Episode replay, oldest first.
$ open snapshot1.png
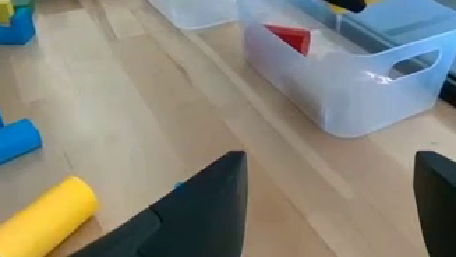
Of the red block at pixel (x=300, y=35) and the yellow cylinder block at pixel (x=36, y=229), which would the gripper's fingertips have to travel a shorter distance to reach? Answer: The yellow cylinder block.
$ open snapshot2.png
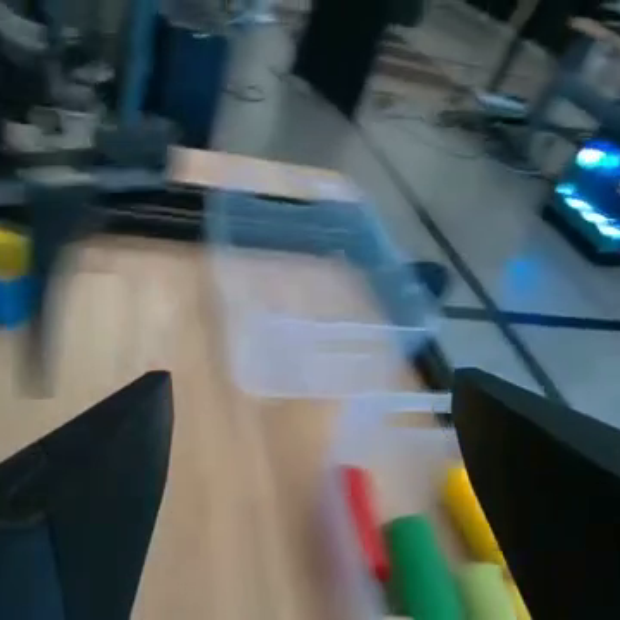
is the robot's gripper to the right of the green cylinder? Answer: No.
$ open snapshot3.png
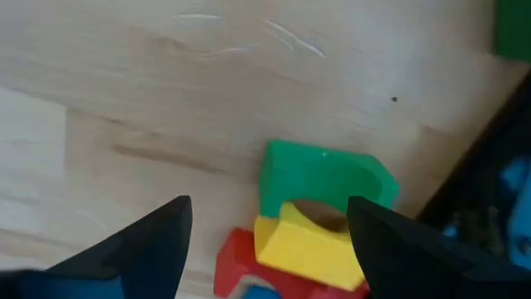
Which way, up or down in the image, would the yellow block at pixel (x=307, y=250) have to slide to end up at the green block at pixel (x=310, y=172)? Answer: Up.
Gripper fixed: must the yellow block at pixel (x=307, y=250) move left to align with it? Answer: Yes.
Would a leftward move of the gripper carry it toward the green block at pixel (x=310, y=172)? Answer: No.
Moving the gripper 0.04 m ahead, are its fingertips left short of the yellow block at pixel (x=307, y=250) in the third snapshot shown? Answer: No.
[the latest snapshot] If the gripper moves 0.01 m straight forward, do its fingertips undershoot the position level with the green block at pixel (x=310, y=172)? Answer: Yes.
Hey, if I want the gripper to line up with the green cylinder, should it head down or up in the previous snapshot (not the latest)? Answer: Down.
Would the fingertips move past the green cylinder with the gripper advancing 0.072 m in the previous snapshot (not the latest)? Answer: No.
